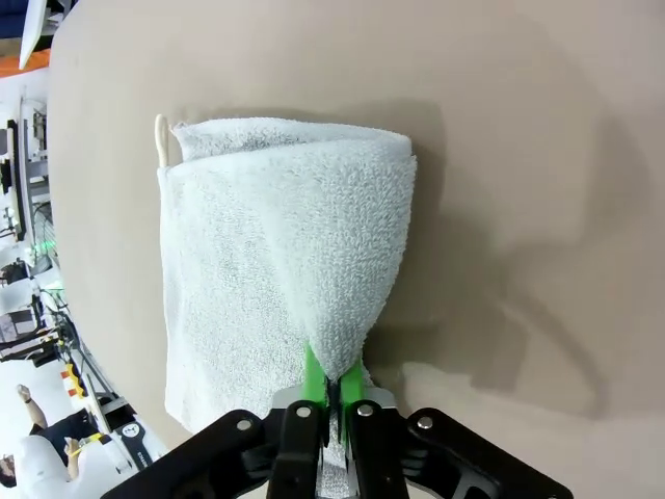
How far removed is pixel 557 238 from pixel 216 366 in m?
0.182

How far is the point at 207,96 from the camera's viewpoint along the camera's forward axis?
0.633 feet

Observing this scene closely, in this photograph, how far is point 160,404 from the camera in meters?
0.383

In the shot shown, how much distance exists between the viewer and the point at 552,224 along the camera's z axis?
103 millimetres

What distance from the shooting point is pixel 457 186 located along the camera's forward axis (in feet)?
0.396

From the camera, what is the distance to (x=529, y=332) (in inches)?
4.56

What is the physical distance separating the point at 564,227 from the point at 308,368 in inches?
3.85

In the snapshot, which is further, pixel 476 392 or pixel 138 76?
pixel 138 76

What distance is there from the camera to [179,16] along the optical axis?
0.645 ft

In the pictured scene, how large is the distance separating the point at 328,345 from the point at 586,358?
91 mm

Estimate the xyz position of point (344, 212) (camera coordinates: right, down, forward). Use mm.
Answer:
(3, -15, 124)

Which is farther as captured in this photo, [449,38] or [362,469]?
[449,38]

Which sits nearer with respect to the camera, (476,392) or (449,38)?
(449,38)

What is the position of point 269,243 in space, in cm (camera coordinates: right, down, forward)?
(-2.6, -0.6, 14.9)

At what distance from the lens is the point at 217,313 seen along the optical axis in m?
0.190

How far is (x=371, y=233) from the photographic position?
0.122 metres

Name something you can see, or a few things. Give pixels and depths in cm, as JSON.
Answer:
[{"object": "terry cloth", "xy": [282, 282], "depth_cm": 15.0}]

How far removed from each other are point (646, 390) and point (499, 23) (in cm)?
13.1
